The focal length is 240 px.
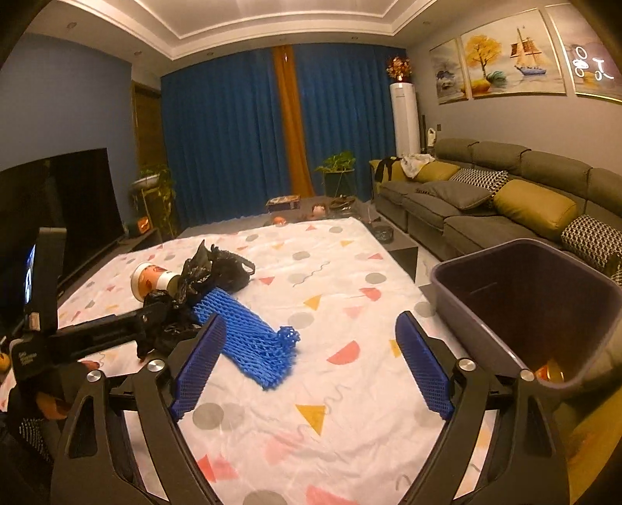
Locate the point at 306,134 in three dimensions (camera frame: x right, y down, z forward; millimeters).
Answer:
(-40, -1564, 2888)

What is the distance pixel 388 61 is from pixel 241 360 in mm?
3861

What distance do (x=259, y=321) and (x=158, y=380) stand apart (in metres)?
0.219

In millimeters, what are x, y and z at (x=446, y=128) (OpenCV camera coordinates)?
(1673, -1534, 2300)

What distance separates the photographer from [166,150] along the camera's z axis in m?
2.716

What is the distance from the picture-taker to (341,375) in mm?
203

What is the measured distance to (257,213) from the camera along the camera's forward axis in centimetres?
322.8

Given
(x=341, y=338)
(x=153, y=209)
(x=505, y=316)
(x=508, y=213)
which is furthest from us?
(x=153, y=209)

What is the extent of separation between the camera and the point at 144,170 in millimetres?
1909

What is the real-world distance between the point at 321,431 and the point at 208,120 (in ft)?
11.291

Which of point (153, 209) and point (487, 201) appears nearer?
point (487, 201)

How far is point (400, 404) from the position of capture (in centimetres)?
16.3

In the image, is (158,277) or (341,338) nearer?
(341,338)

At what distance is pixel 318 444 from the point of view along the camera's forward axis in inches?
5.56

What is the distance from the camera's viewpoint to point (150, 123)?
2277 millimetres

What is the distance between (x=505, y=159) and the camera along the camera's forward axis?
134.2 centimetres

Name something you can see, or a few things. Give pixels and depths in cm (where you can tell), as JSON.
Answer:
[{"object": "grey sofa", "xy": [485, 194], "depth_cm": 134.1}, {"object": "blue foam net", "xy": [248, 338]}, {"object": "bin", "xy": [544, 310]}]

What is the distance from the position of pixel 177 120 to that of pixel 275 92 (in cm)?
140.4
